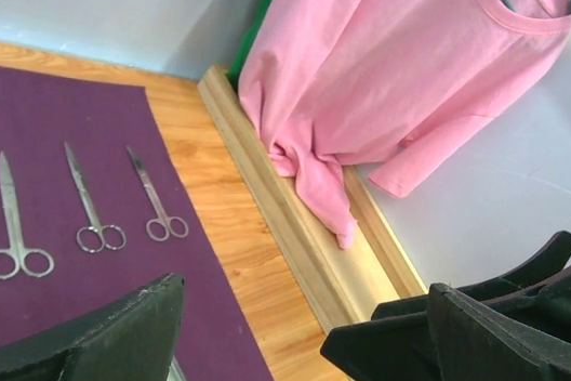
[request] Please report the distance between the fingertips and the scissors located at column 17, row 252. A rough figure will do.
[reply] About 13 in
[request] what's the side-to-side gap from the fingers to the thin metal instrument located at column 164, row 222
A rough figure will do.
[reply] 7 in left
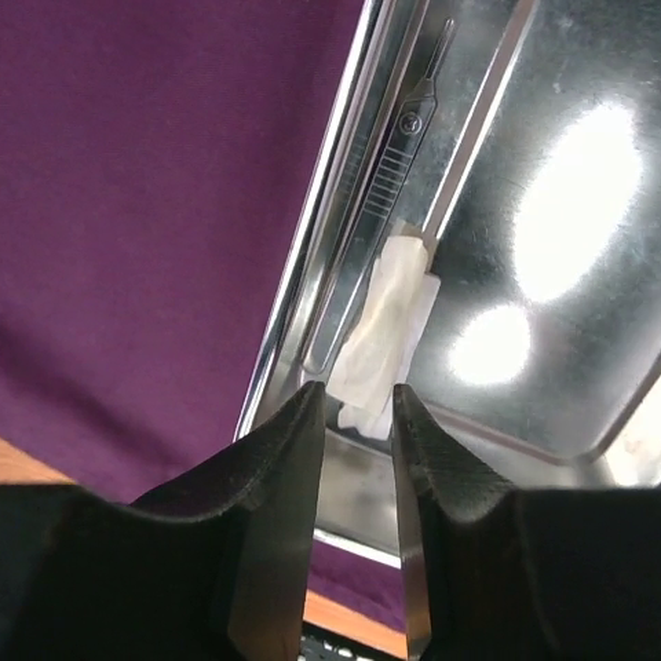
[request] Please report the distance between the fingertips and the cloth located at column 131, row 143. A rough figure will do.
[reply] About 4 in
